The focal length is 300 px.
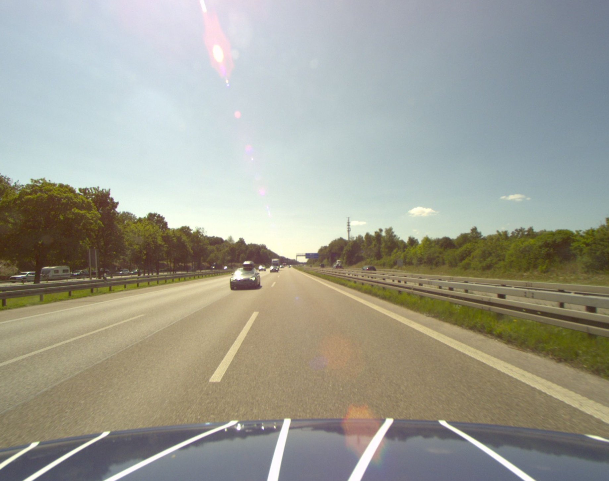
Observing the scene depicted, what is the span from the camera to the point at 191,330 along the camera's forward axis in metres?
7.56

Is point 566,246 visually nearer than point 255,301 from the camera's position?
No

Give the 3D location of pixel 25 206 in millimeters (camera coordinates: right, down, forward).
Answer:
(-27502, -3259, 28524)

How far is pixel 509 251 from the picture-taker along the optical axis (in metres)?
46.7

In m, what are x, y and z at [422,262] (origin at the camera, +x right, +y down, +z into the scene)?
(28.15, 5.53, 74.66)

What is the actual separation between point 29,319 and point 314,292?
41.5 feet

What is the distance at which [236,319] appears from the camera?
8.98 meters

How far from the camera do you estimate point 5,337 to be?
7.18m

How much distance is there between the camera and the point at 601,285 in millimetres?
24955

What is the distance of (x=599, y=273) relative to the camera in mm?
32246

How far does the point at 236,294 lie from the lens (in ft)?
55.6

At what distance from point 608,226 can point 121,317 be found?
154 feet

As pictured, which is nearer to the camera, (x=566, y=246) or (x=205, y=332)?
(x=205, y=332)

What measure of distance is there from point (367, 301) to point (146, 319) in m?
8.47

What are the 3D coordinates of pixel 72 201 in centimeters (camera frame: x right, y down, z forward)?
(-2221, -369, 2795)

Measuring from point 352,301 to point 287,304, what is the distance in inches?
108

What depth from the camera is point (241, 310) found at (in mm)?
10999

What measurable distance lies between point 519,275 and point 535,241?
16.1 ft

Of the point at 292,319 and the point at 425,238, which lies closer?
the point at 292,319

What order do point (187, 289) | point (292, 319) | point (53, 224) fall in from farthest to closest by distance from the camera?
point (53, 224) → point (187, 289) → point (292, 319)

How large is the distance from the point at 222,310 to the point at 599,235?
41337mm

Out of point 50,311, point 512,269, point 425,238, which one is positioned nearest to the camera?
point 50,311

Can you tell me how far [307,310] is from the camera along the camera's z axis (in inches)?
421
